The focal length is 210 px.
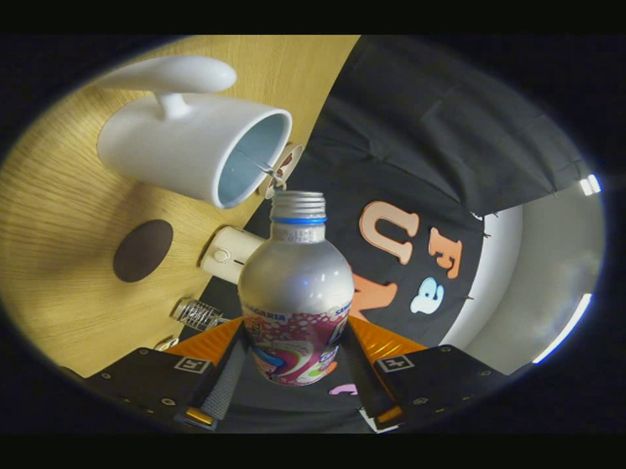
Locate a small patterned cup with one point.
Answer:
(283,171)

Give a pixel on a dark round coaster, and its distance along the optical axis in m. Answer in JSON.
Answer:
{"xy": [143, 251], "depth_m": 0.185}

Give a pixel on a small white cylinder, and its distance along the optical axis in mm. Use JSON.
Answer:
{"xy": [228, 255], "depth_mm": 376}

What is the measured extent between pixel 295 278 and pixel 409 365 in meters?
0.072

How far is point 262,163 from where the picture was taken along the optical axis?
133 mm

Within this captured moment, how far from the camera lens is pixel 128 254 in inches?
6.25

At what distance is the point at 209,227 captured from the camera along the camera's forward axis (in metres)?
0.352

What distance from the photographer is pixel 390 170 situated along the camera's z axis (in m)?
0.743

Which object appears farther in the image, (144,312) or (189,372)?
(144,312)

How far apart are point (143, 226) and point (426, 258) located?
33.97 inches

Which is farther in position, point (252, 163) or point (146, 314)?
point (146, 314)

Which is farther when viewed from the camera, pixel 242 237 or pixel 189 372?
pixel 242 237

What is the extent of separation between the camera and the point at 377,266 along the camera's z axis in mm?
703

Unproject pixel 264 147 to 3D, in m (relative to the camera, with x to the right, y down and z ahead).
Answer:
(-0.030, -0.065, 0.126)

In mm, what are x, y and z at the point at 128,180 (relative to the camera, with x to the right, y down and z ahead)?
(-147, -53, 119)

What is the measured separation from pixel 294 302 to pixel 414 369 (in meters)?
0.067

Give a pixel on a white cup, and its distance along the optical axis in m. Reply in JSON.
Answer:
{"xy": [191, 147], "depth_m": 0.072}

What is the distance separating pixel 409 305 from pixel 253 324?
78.6cm

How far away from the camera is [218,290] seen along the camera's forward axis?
0.614m

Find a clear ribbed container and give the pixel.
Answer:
[198,314]

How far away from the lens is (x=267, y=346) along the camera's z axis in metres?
0.107

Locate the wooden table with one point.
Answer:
[55,215]

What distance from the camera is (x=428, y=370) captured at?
0.062 m
